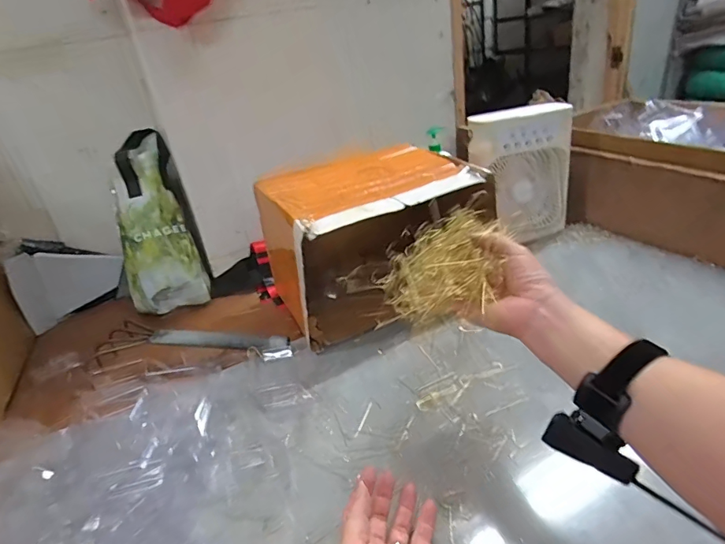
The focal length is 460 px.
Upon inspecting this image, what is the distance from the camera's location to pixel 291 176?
2.573 ft

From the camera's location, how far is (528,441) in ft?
1.64

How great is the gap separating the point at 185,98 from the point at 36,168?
30.7 cm

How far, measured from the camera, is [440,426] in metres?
0.53

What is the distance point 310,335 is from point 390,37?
769 millimetres

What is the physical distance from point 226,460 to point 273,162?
2.079 ft

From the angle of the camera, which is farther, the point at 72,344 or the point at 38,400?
the point at 72,344

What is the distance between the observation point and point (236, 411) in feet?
1.91

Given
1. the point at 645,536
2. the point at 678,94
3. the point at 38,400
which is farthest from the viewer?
the point at 678,94

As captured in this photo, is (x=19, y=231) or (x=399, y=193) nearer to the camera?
(x=399, y=193)

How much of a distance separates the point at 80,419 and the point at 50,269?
45.1cm

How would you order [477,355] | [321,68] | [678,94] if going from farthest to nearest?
[678,94] > [321,68] > [477,355]

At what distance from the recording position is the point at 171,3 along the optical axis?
2.349 feet

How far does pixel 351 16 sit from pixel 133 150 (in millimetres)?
550

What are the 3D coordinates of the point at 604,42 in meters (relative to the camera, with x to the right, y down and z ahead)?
(0.806, -0.767, 1.542)

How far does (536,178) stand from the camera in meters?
0.93

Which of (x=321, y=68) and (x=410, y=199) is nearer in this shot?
(x=410, y=199)

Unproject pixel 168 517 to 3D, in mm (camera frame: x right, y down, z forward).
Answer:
(-198, 250, 470)

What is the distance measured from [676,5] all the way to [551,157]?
3.757 ft

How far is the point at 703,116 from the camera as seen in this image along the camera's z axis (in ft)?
3.03

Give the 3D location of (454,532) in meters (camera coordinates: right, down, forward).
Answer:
(0.083, 0.234, 0.415)

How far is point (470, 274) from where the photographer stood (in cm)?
45.7

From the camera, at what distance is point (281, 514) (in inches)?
18.17
